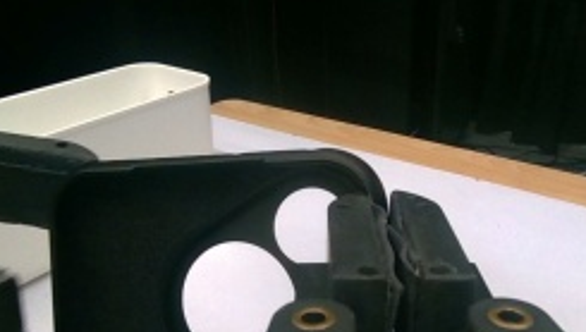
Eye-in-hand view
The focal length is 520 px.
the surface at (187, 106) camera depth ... 39.8 cm.
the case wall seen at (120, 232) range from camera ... 12.7 cm.
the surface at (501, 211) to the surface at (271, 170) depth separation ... 26.8 cm.
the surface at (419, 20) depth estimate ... 150.0 cm.
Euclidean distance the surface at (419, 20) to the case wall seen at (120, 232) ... 149.6 cm.
